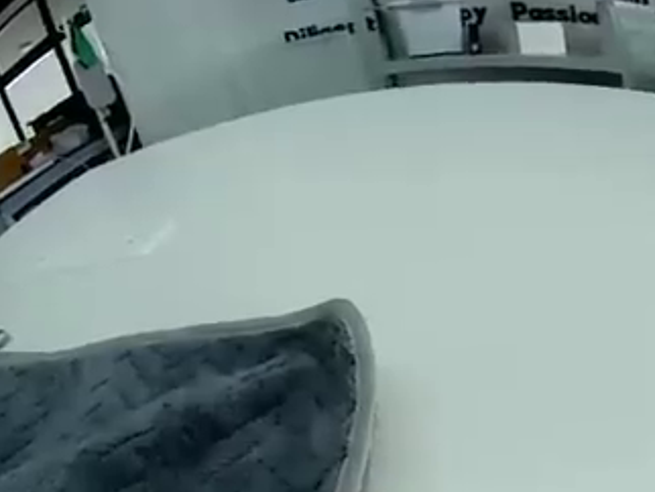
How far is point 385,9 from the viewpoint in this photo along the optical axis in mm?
1958

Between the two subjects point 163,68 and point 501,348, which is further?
point 163,68

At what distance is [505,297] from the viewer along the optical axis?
202mm

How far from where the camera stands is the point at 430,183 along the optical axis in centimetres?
34.4

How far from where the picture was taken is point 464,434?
140mm

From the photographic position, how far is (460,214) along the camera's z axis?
11.32 inches

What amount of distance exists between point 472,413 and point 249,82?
250.6 cm

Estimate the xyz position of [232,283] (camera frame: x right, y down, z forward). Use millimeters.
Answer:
(-63, 24, 280)

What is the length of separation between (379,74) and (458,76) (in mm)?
384

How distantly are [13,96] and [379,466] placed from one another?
15.786 ft

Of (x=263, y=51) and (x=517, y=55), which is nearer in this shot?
(x=517, y=55)

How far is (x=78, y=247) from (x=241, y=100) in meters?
2.136

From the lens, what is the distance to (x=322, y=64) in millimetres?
2237

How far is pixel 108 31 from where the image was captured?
2.318 m

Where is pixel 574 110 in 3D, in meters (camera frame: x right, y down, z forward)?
(0.328, -0.204, 0.495)

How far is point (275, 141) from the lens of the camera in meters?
0.623

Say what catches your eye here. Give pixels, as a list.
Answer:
- soft grey plush towel [110,462]

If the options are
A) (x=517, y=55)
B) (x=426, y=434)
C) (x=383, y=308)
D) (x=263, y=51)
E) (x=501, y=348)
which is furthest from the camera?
(x=263, y=51)
